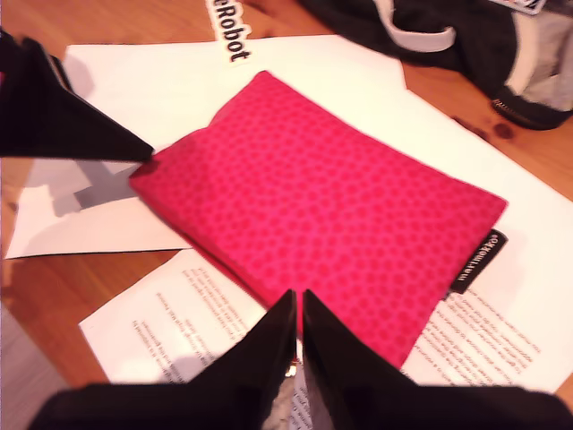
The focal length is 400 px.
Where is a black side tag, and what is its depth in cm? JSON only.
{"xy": [496, 239], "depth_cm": 24.3}
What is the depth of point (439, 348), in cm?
23.6
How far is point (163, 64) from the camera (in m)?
0.361
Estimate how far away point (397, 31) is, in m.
0.331
